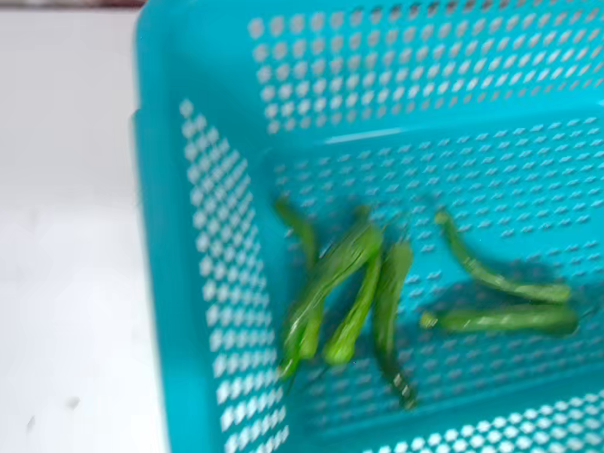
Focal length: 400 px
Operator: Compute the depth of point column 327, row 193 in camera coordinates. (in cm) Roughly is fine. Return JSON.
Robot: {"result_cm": 28}
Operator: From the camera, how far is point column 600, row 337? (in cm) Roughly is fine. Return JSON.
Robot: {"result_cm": 24}
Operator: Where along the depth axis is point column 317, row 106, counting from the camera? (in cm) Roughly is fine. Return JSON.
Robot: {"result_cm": 27}
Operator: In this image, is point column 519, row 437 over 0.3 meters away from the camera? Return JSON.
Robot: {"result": false}
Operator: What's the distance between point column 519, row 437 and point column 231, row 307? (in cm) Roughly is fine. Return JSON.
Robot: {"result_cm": 16}
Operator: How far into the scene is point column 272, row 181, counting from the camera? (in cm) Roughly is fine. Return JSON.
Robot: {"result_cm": 28}
